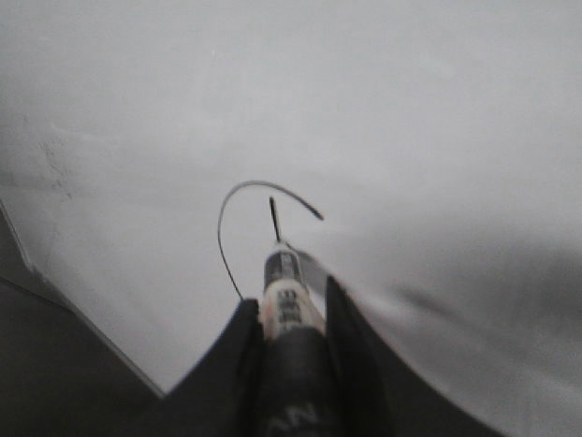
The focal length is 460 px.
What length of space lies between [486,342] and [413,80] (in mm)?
87

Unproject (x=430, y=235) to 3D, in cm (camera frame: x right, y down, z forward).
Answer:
(4.5, 0.5, 15.0)

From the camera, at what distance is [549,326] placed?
0.440 ft

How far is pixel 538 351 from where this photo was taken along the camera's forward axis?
0.459ft

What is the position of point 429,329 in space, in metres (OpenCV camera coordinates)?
(0.050, 0.040, 0.168)

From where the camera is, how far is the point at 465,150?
0.129 meters

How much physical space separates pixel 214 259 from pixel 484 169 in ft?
0.571

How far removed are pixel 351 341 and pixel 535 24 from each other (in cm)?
8.3

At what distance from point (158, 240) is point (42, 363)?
0.799 metres

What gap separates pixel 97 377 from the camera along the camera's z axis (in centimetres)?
105.2

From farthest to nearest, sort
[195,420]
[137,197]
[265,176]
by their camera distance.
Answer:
[137,197] > [265,176] > [195,420]

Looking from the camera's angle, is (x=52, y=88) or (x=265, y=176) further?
(x=52, y=88)

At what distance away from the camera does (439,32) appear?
4.76 inches

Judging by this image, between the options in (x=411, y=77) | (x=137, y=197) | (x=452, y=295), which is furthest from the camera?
(x=137, y=197)

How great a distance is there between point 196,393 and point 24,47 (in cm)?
33.9

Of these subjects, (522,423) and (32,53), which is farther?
(32,53)

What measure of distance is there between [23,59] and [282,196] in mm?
261

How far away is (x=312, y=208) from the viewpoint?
185 millimetres

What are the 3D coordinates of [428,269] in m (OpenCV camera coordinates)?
(0.046, 0.017, 0.157)

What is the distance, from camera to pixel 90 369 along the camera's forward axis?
1.030 meters

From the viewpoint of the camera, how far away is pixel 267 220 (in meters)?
0.212

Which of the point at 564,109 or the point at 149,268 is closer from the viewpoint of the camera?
the point at 564,109

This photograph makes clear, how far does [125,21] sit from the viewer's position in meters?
0.219
